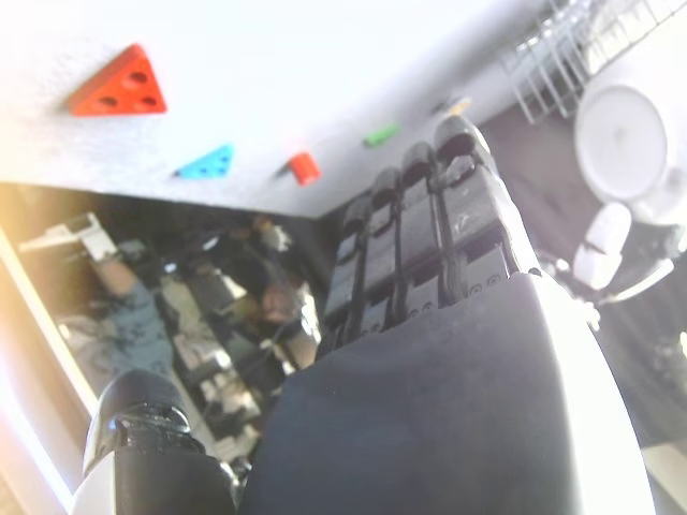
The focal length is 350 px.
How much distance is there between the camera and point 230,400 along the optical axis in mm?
2431

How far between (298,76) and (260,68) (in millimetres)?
42

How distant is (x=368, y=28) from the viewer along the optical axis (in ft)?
0.885

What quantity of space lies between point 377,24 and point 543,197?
71.4 cm

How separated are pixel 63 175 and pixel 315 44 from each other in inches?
7.76

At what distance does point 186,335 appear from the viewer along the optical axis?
232.5 cm

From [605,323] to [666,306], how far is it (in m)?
0.129

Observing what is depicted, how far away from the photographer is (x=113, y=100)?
7.56 inches

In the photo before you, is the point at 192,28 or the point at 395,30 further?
the point at 395,30

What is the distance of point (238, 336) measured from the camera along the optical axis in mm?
2352

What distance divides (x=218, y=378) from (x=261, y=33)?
8.283 feet

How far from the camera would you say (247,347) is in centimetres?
237.0

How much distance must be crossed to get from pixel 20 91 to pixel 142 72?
5.5 centimetres

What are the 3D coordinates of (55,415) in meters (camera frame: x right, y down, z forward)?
(-0.356, 0.161, 0.394)

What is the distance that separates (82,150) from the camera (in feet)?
0.739

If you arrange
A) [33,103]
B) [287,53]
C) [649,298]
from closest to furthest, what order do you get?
[33,103] < [287,53] < [649,298]

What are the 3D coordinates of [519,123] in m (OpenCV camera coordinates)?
(0.358, -0.356, 0.832)

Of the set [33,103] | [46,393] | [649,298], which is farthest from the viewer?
[649,298]

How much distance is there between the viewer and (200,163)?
32.0cm

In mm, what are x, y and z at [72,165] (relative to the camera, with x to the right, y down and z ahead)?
(-197, -73, 232)

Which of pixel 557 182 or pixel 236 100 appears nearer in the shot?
pixel 236 100

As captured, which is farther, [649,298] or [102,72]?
[649,298]

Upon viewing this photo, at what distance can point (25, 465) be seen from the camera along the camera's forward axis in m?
0.340
